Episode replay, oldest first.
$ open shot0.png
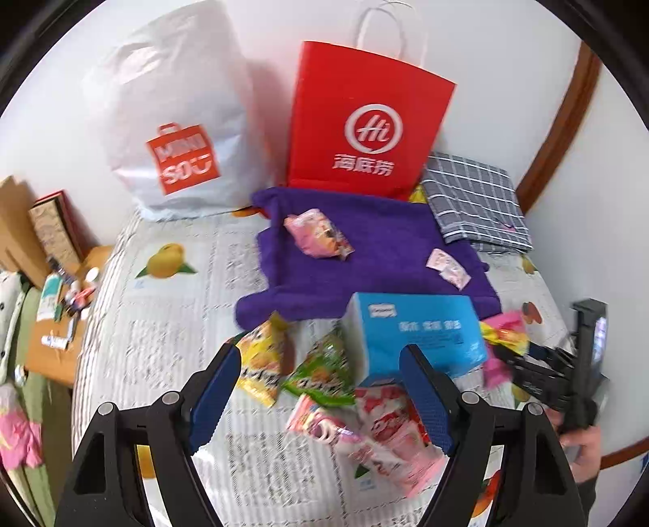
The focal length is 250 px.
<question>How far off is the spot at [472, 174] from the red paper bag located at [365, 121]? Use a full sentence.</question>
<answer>The segment joining the red paper bag located at [365, 121] and the spot at [472, 174] has a length of 342 mm.</answer>
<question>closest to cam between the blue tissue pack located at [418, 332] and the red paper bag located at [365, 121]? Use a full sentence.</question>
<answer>Of the blue tissue pack located at [418, 332] and the red paper bag located at [365, 121], the camera is closer to the blue tissue pack.</answer>
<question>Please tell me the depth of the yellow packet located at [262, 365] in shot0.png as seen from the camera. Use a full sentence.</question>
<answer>The yellow packet located at [262, 365] in shot0.png has a depth from the camera of 207 mm.</answer>
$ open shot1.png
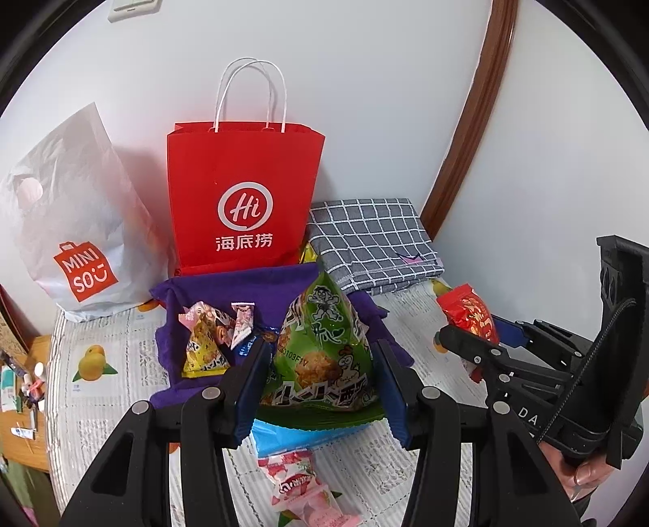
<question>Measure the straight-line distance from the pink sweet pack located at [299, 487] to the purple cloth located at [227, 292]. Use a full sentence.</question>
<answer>The direct distance between the pink sweet pack located at [299, 487] and the purple cloth located at [227, 292] works out to 319 mm.</answer>
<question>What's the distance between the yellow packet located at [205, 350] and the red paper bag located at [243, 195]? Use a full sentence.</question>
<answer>A straight line from the yellow packet located at [205, 350] to the red paper bag located at [243, 195] would be 218 mm long.</answer>
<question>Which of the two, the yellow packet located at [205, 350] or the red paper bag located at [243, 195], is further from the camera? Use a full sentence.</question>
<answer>Comparing the yellow packet located at [205, 350] with the red paper bag located at [243, 195], the object at greater depth is the red paper bag.</answer>
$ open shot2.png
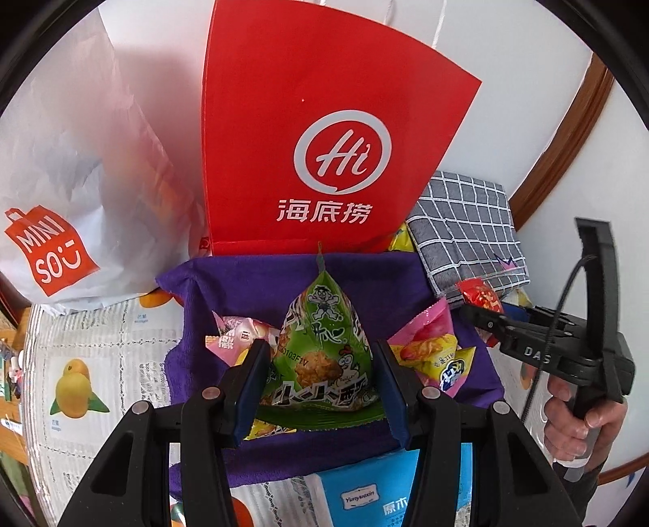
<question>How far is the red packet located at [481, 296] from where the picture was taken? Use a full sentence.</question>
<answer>The red packet located at [481, 296] has a depth from the camera of 192 mm.</answer>
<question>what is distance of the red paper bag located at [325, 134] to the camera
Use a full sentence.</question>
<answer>The scene depth at the red paper bag located at [325, 134] is 163 mm.</answer>
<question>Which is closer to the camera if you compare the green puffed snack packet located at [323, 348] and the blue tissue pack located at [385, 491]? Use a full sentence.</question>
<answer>In this photo, of the green puffed snack packet located at [323, 348] and the blue tissue pack located at [385, 491], the one closer to the camera is the green puffed snack packet.</answer>
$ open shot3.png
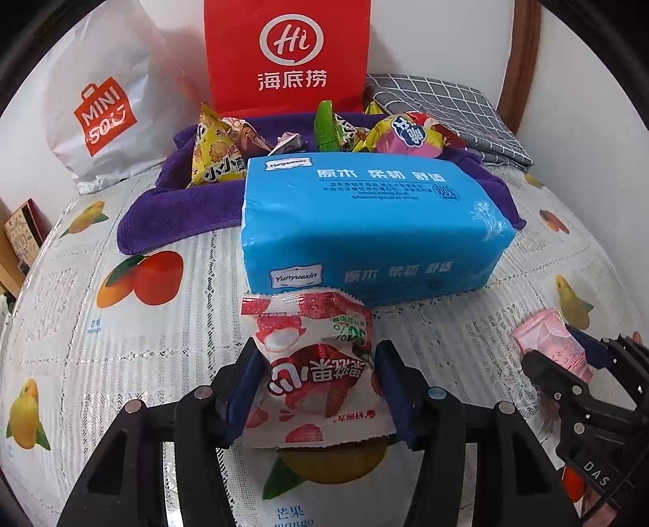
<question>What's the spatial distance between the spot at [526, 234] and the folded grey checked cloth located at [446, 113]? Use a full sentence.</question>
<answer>The real-world distance between the spot at [526, 234] and the folded grey checked cloth located at [446, 113] is approximately 261 mm.</answer>
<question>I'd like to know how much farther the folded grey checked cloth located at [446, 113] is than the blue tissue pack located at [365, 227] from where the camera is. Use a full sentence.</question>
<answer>Behind the blue tissue pack located at [365, 227], at a greater camera distance, sits the folded grey checked cloth located at [446, 113], by 213 mm.</answer>
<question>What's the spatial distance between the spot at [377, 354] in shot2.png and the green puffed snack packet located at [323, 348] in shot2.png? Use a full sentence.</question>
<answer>From the spot at [377, 354] in shot2.png to the green puffed snack packet located at [323, 348] in shot2.png it is 25 mm.</answer>
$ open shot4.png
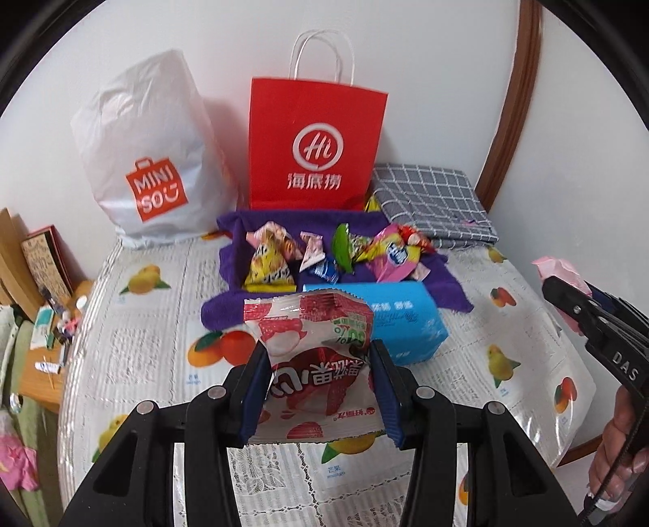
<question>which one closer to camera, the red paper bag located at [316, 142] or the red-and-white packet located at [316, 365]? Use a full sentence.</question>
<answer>Between the red paper bag located at [316, 142] and the red-and-white packet located at [316, 365], the one closer to the camera is the red-and-white packet.</answer>
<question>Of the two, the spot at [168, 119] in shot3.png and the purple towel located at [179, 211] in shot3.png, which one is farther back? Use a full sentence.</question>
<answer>Seen from the camera, of the spot at [168, 119] in shot3.png and the purple towel located at [179, 211] in shot3.png the further one is the spot at [168, 119] in shot3.png.</answer>
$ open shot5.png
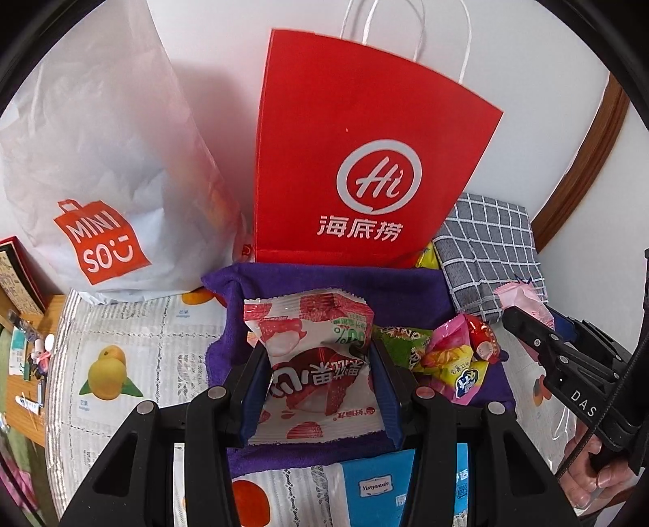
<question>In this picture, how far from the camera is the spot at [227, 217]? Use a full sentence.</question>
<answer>In this image, the depth of the spot at [227, 217] is roughly 250 mm.</answer>
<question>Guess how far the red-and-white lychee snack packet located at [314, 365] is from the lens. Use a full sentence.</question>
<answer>In camera coordinates, the red-and-white lychee snack packet located at [314, 365] has a depth of 96 mm.</answer>
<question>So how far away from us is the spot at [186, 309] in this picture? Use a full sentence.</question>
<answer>The camera sees the spot at [186, 309] at a depth of 255 mm.</answer>
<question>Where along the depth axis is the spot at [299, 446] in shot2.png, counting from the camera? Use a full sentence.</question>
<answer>Seen from the camera, the spot at [299, 446] in shot2.png lies at a depth of 177 mm.</answer>
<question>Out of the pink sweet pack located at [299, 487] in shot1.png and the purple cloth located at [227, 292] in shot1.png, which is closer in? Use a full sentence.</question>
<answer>Between the pink sweet pack located at [299, 487] in shot1.png and the purple cloth located at [227, 292] in shot1.png, the lens is nearest to the pink sweet pack.</answer>
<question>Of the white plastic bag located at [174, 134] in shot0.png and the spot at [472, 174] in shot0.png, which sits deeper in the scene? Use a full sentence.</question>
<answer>Between the spot at [472, 174] in shot0.png and the white plastic bag located at [174, 134] in shot0.png, the one that lies farther from the camera is the spot at [472, 174] in shot0.png.</answer>
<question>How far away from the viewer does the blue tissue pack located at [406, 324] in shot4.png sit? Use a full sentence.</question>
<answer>The scene depth at the blue tissue pack located at [406, 324] in shot4.png is 246 mm.</answer>
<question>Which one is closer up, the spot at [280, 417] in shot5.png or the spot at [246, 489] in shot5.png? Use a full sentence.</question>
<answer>Comparing the spot at [280, 417] in shot5.png and the spot at [246, 489] in shot5.png, the smaller distance from the camera belongs to the spot at [280, 417] in shot5.png.</answer>
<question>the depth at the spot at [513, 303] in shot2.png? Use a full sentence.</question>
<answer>Measured from the camera, the spot at [513, 303] in shot2.png is 382 mm away.</answer>
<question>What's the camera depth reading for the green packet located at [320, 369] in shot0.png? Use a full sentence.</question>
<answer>The green packet located at [320, 369] in shot0.png is at a depth of 210 mm.</answer>
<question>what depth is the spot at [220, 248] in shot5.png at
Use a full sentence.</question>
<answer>Looking through the camera, the spot at [220, 248] in shot5.png is about 254 mm away.</answer>
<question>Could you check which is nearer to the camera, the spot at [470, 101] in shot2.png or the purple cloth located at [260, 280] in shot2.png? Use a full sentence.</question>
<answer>Between the spot at [470, 101] in shot2.png and the purple cloth located at [260, 280] in shot2.png, the one closer to the camera is the spot at [470, 101] in shot2.png.</answer>
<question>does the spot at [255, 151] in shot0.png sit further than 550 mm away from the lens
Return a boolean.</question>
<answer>false</answer>
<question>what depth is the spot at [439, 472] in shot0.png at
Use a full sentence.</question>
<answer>Seen from the camera, the spot at [439, 472] in shot0.png lies at a depth of 186 mm.</answer>
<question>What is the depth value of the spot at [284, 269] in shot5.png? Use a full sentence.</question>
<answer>The spot at [284, 269] in shot5.png appears at a camera distance of 278 mm.</answer>
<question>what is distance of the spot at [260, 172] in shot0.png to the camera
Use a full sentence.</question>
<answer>Measured from the camera, the spot at [260, 172] in shot0.png is 338 mm away.</answer>
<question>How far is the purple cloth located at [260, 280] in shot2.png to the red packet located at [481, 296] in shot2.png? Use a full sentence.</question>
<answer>The distance separating the purple cloth located at [260, 280] in shot2.png and the red packet located at [481, 296] in shot2.png is roughly 220 mm.</answer>
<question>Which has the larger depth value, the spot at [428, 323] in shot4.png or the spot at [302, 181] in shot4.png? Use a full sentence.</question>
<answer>As for the spot at [428, 323] in shot4.png and the spot at [302, 181] in shot4.png, the farther away is the spot at [302, 181] in shot4.png.</answer>
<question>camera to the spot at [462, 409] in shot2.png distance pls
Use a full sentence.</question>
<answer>The spot at [462, 409] in shot2.png lies at roughly 69 mm from the camera.</answer>
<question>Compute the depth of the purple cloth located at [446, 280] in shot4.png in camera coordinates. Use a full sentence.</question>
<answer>From the lens, the purple cloth located at [446, 280] in shot4.png is about 354 mm away.</answer>
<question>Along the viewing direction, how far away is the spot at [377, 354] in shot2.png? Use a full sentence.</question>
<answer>Relative to the camera, the spot at [377, 354] in shot2.png sits at a depth of 106 mm.</answer>
